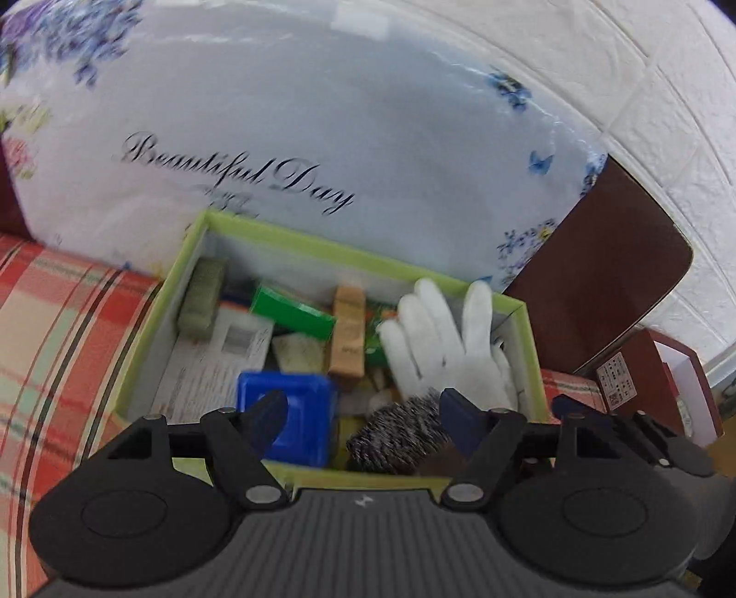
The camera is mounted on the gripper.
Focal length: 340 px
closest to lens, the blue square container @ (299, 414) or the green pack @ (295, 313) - the blue square container
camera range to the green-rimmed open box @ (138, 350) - 15 centimeters
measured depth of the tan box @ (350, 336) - 25 centimeters
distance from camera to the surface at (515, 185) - 20 centimeters
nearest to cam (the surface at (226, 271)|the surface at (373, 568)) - the surface at (373, 568)
